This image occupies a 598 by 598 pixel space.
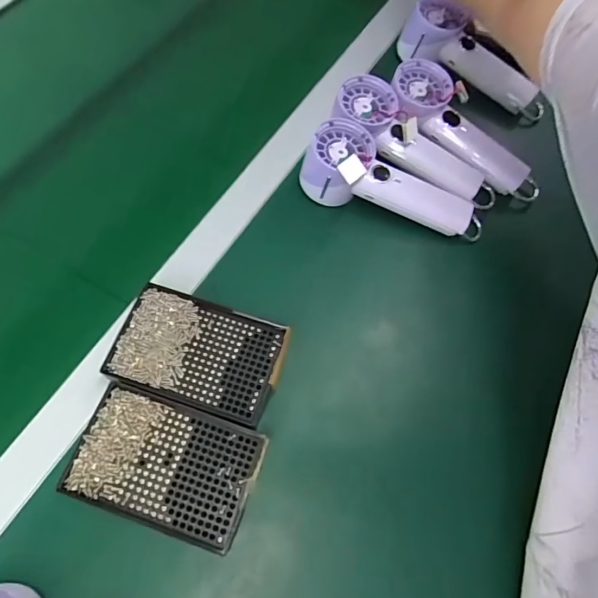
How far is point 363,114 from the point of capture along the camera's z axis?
1.454 feet

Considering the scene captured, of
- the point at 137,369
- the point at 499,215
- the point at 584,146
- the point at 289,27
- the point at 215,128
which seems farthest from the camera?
the point at 215,128

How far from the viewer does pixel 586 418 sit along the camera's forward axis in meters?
0.285

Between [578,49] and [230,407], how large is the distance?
14.62 inches

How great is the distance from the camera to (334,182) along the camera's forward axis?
0.417 metres

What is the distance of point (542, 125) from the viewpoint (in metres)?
0.507

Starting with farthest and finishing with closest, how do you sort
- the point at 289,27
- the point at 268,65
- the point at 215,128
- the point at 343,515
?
1. the point at 215,128
2. the point at 268,65
3. the point at 289,27
4. the point at 343,515

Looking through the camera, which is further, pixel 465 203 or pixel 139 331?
pixel 465 203

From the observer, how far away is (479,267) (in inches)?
17.33

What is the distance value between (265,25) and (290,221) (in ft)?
2.582

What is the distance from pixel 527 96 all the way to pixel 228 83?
897 millimetres

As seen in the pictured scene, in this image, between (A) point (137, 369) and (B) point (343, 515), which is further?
(B) point (343, 515)

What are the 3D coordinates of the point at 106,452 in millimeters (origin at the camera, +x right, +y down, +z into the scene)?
(-150, 120, 338)

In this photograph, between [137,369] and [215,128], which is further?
[215,128]

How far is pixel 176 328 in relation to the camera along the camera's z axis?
37.9cm

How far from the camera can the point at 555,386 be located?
42.6 centimetres

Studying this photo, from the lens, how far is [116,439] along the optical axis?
34.1 centimetres

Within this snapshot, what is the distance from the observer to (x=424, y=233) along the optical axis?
1.462ft

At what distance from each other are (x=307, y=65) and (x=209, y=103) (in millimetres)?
302

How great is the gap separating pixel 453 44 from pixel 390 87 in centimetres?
12.1

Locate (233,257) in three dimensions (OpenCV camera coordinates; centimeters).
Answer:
(-6.5, -4.1, 42.9)

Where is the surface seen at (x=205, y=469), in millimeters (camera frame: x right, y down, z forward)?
(-73, 134, 341)

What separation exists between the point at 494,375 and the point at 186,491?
0.311m
